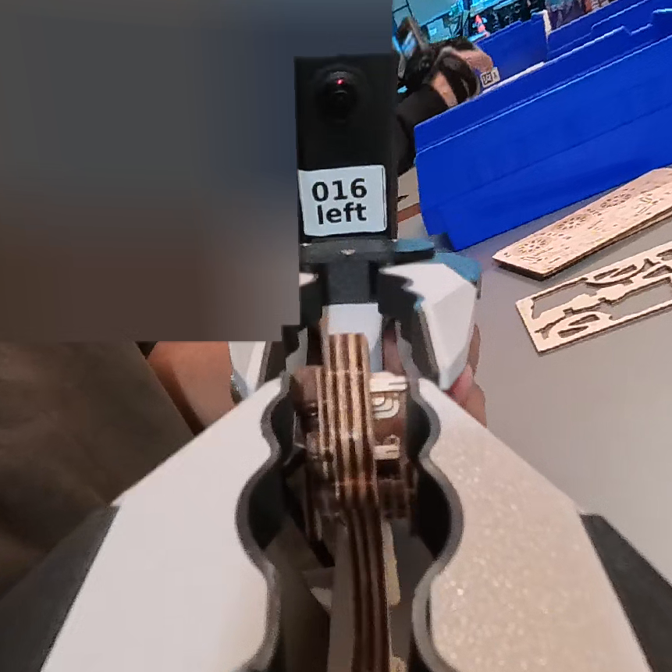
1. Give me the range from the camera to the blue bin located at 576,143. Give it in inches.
~23.4in
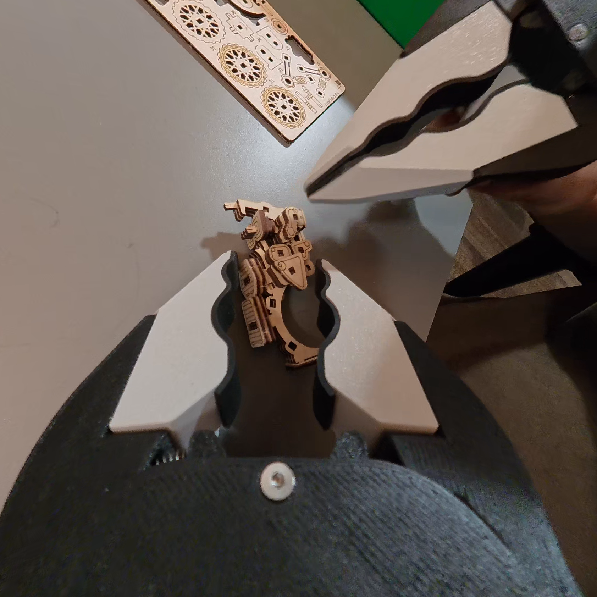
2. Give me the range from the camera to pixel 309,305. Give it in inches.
~6.6in
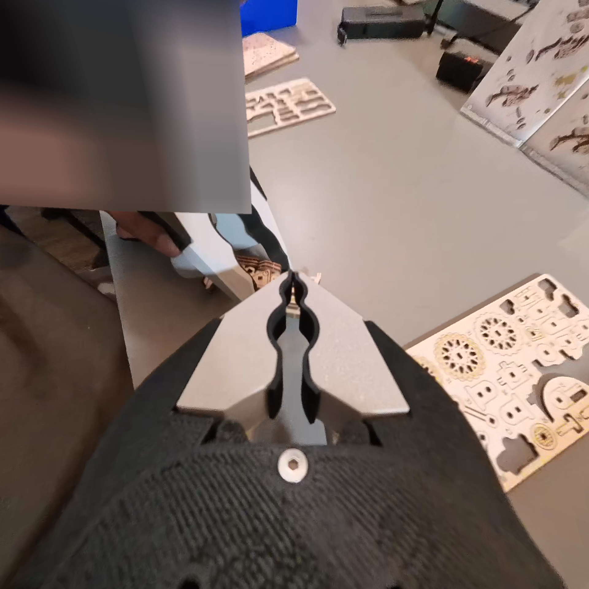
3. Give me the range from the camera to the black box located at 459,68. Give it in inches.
~12.6in
